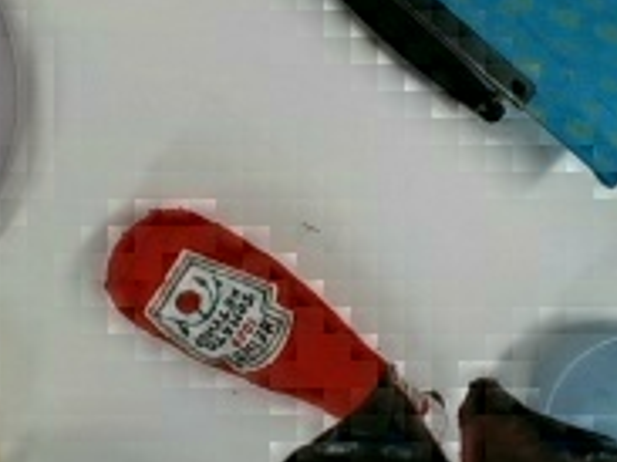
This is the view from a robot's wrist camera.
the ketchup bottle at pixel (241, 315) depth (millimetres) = 485
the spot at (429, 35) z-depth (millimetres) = 498
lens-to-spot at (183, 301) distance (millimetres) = 483
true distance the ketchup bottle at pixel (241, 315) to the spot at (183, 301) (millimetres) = 28
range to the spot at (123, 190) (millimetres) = 506
